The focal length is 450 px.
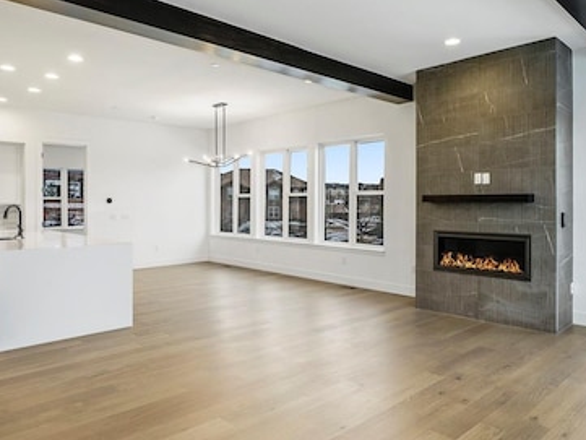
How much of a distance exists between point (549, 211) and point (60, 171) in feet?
26.1

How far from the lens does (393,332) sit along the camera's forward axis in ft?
15.1

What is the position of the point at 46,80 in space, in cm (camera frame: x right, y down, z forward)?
(-326, -185, 603)

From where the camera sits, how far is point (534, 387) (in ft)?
10.5

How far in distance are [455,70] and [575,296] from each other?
9.32 ft

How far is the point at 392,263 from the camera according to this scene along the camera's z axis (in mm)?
6614

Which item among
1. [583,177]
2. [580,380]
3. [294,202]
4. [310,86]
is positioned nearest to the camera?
[580,380]

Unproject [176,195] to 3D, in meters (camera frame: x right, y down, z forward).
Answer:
(-2.49, -0.52, 9.72)

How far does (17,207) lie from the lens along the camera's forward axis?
7864mm

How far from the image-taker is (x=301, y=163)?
8.24 meters

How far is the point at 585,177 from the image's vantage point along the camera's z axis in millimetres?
4761

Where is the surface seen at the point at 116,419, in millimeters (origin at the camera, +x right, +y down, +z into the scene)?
(-1066, 1207, 2772)

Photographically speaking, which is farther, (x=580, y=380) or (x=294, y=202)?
(x=294, y=202)

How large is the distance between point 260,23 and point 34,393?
3470mm

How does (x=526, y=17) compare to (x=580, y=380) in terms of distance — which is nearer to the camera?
(x=580, y=380)

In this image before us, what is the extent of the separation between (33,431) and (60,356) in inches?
53.0

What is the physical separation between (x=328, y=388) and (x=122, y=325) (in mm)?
2530

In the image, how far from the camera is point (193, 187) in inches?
395

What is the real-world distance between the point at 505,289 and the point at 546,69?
2325mm

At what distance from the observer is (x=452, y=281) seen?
5340 millimetres

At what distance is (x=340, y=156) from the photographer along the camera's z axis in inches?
297

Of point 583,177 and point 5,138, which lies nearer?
point 583,177

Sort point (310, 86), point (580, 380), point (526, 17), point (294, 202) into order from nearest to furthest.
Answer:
point (580, 380)
point (526, 17)
point (310, 86)
point (294, 202)
